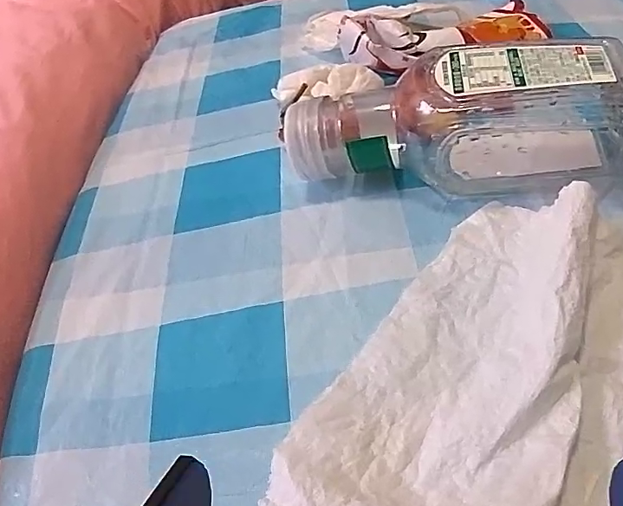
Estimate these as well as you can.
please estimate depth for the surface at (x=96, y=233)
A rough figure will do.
27 cm, roughly.

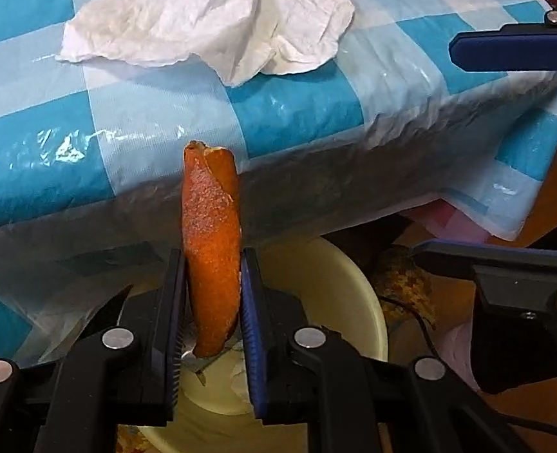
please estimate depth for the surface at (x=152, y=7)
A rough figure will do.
17 cm, roughly.

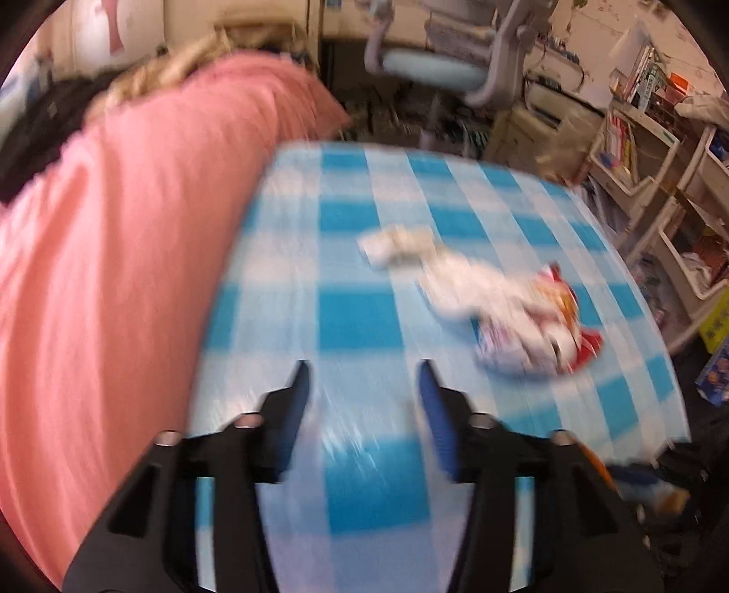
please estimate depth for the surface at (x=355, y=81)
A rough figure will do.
127 cm, roughly.

